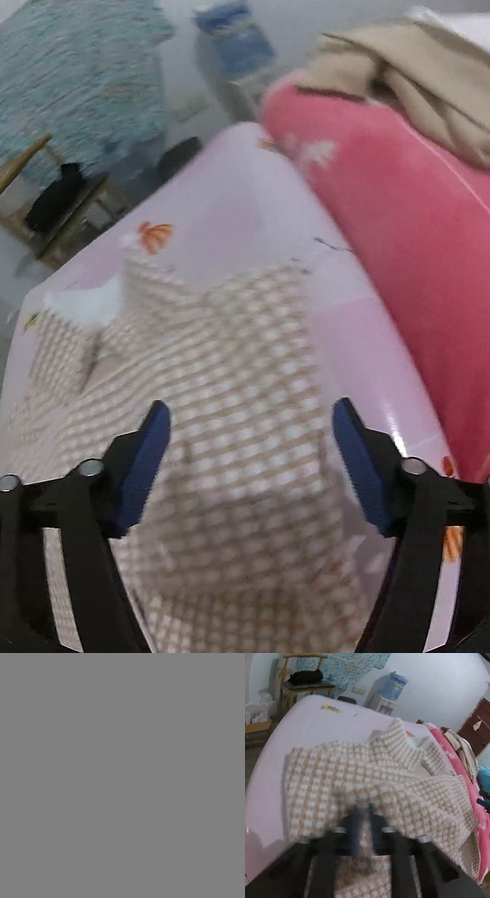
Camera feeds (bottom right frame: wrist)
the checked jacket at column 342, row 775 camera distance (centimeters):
15.3
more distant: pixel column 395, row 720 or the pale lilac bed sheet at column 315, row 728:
pixel column 395, row 720
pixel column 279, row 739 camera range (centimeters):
16.5
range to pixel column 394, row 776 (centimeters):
18.6
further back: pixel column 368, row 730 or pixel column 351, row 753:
pixel column 368, row 730
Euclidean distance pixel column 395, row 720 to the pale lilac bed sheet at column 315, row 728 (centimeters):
19.1
